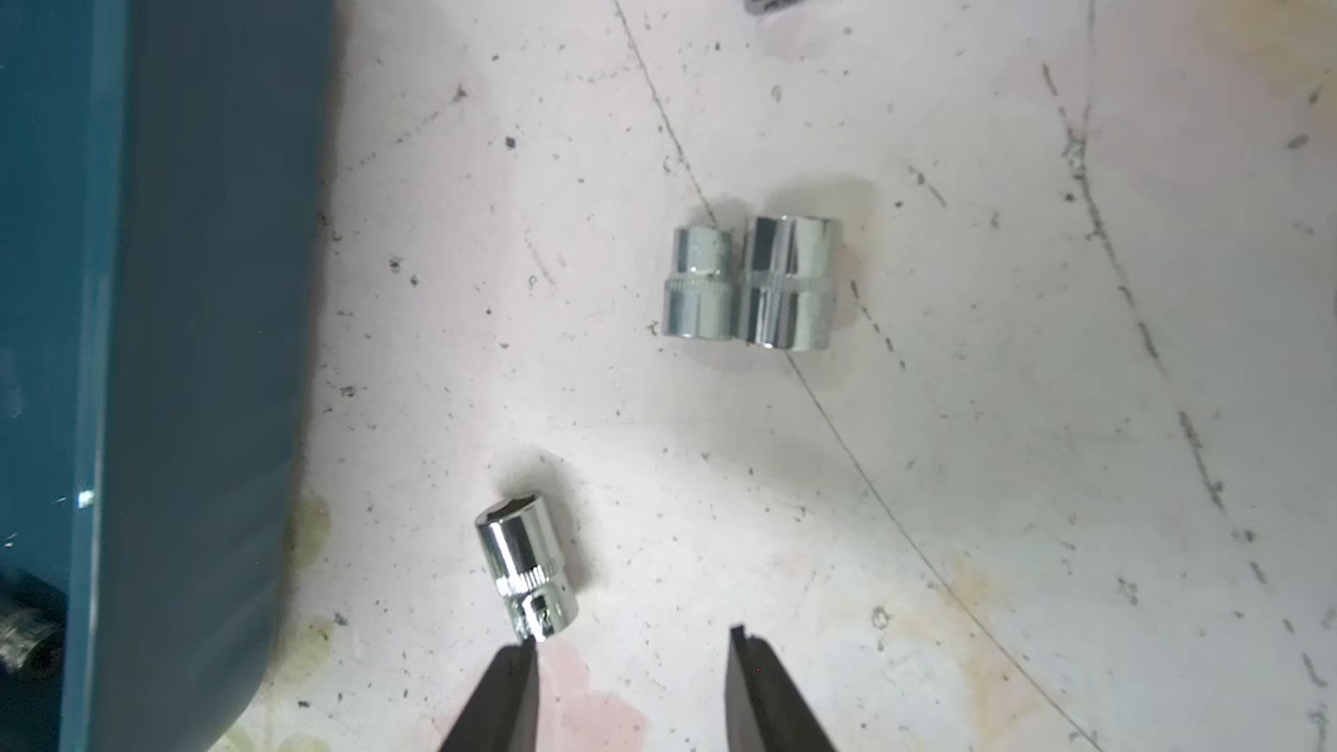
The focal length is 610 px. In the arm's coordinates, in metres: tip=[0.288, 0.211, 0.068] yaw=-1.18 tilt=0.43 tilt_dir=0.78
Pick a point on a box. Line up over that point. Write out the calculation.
Box: pixel (207, 268)
Where the gripper would land: (667, 533)
Offset right in the picture ≈ -0.083 m
Offset up in the picture ≈ 0.059 m
Picture right, in the arm's axes = (cos(yaw), sin(yaw)) = (cos(-1.18), sin(-1.18)) = (0.381, -0.925)
Picture up, in the arm's axes = (-sin(yaw), cos(yaw)) = (0.925, 0.381)
Move = offset right × picture right + offset up × picture up = -0.083 × (0.381, -0.925) + 0.059 × (0.925, 0.381) = (0.023, 0.099) m
New position = tip + move = (0.288, 0.211) + (0.023, 0.099) = (0.311, 0.310) m
Length of the move = √(0.023² + 0.099²) = 0.102 m
Lined up already (within 0.02 m)? 0.102 ≥ 0.02, so no
